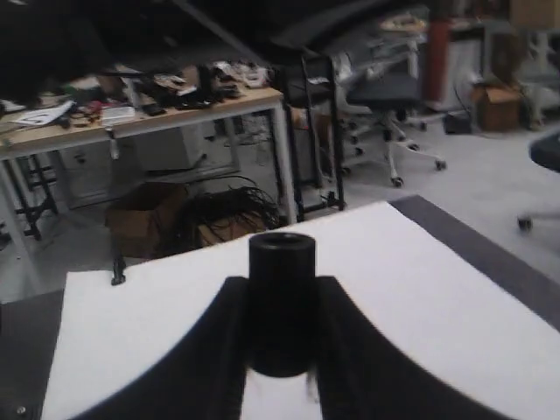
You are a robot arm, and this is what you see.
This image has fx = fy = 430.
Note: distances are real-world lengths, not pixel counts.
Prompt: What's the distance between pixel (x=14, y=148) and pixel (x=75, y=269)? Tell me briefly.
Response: The distance separating pixel (x=14, y=148) and pixel (x=75, y=269) is roughly 0.74 metres.

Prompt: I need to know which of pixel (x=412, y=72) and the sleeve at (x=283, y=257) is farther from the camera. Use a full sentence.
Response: When pixel (x=412, y=72) and the sleeve at (x=283, y=257) are compared by camera distance, the farther is pixel (x=412, y=72).

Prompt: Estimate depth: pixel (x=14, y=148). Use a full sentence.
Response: In this image, the depth of pixel (x=14, y=148) is roughly 1.55 metres.

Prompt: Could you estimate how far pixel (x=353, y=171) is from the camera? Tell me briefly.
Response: Along the camera's viewing axis, pixel (x=353, y=171) is 2.83 metres out.

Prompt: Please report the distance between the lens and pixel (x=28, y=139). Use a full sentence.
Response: From the viewpoint of this photo, pixel (x=28, y=139) is 1.57 metres away.

